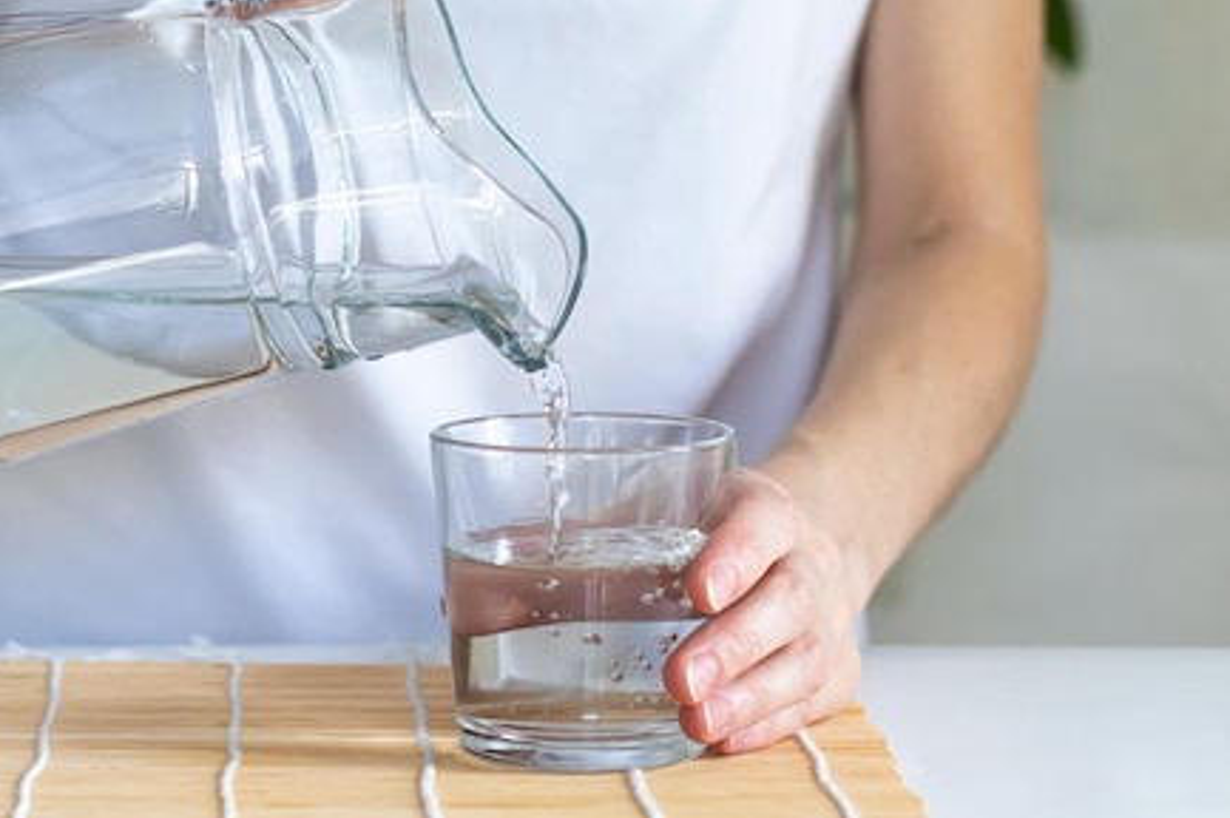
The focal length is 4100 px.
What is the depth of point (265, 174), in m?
1.06
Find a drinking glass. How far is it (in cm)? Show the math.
Pixel: (575, 580)
Opposite edges: (555, 768), (589, 416)
Size in pixels = sqrt((589 - 555)^2 + (768 - 416)^2) = 354 px
Real size ≈ 9.6 cm
Distance = focal length * real size / size in pixels = 4100 * 9.6 / 354 = 111.2 cm
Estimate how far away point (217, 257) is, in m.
1.06
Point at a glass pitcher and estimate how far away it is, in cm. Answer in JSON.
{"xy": [80, 220], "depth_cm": 106.6}
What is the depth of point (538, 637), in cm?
110.0
